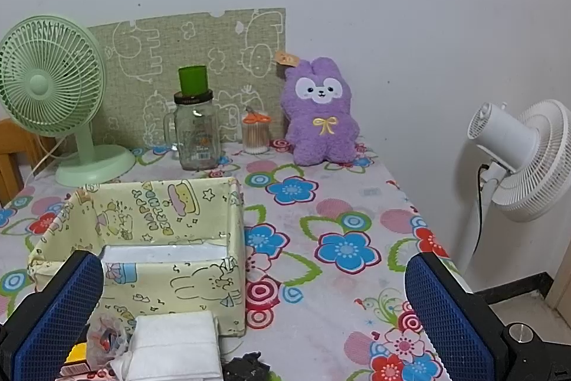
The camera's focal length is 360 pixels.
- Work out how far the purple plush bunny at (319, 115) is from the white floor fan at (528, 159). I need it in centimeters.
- 47.2 cm
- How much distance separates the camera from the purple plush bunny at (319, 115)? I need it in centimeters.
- 64.9 cm
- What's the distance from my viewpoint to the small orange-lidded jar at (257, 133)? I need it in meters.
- 0.707 m
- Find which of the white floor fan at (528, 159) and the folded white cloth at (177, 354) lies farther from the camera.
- The white floor fan
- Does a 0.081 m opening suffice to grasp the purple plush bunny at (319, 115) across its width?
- Nope
